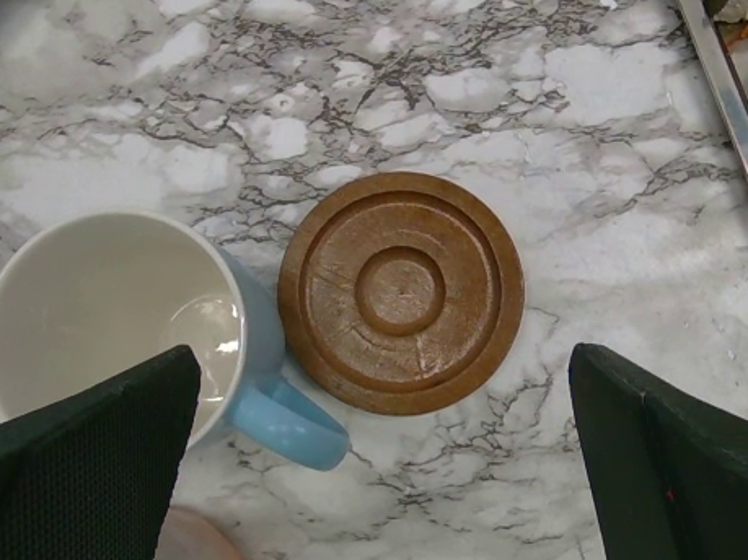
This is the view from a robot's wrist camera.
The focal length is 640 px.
> To drag the blue cup toward the middle of the image, which side of it do you hold, left or right?
right
> With pixel columns counted from the left edge, is the blue cup's column minus the centre column negative or positive?
negative
